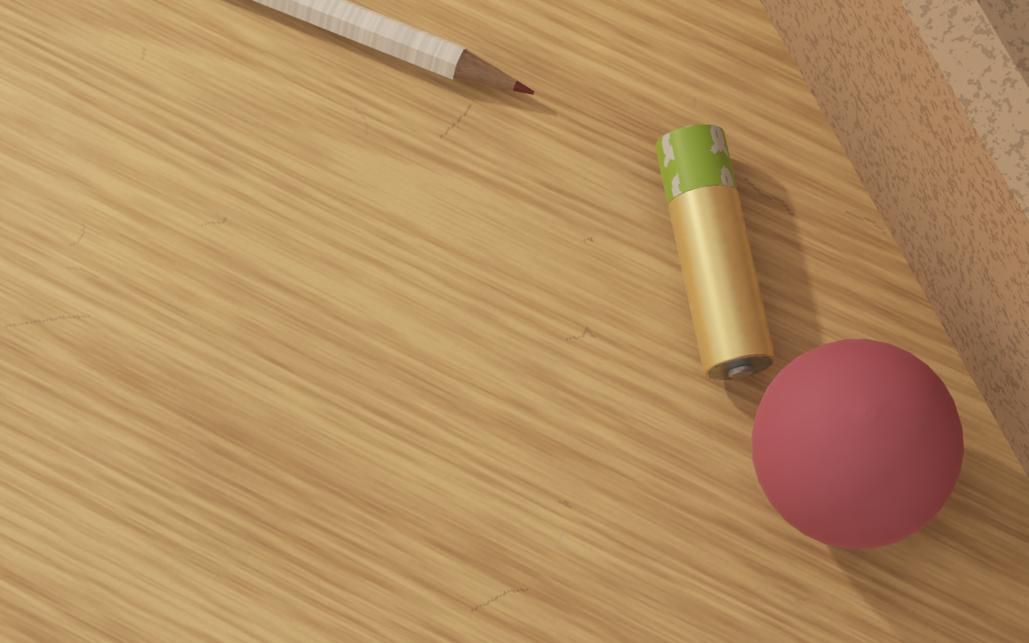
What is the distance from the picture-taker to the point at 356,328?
514mm

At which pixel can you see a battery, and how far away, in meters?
(715, 252), 0.503 meters

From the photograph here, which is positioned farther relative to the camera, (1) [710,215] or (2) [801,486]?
(1) [710,215]

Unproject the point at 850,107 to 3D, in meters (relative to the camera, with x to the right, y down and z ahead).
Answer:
(0.067, -0.043, 0.508)

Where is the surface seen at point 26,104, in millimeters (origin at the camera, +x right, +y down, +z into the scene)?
(-101, -45, 530)

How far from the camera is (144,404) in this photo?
0.509 meters

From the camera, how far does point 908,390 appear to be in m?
0.469

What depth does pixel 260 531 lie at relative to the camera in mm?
500

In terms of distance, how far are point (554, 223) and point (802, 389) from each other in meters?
0.074

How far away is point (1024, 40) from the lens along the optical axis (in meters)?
0.530

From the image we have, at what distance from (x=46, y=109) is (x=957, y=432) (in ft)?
0.649

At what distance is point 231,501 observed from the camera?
1.648 feet

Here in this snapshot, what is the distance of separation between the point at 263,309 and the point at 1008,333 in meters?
0.148

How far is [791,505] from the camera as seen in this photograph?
1.558 ft

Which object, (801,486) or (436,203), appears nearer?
(801,486)

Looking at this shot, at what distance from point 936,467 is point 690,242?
70mm

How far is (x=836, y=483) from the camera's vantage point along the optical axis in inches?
18.37

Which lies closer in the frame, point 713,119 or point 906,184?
point 906,184
